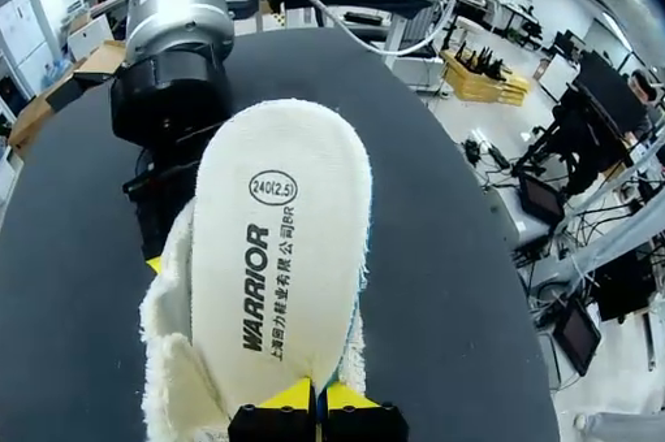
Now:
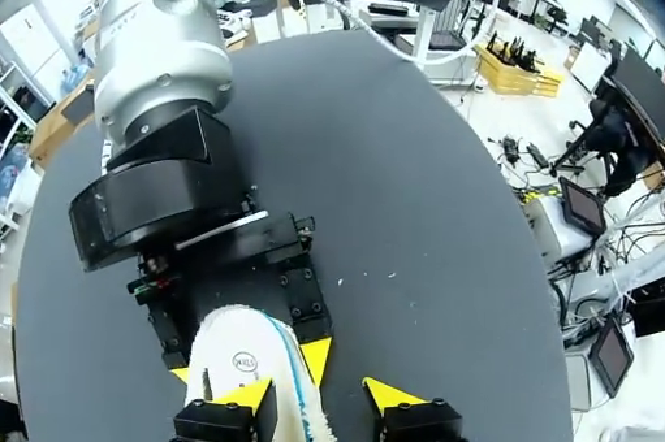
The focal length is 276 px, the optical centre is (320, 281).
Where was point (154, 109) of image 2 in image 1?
[180, 44]
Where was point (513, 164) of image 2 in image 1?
[474, 164]
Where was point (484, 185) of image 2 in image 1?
[427, 136]
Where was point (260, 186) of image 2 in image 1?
hidden
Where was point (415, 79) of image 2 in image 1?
[373, 64]
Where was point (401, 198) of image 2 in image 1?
hidden
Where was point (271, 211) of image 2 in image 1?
hidden
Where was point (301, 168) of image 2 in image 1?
hidden
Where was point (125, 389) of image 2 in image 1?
[96, 302]
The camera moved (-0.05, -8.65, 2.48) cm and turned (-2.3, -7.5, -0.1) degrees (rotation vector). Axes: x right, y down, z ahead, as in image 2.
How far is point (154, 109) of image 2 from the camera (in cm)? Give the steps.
Same point in image 1: (180, 44)
Lens distortion: too large to triangulate
Depth ≈ 10.8 cm
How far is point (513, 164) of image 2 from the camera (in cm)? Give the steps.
Same point in image 1: (474, 164)
Lens distortion: too large to triangulate
Depth ≈ 109.2 cm
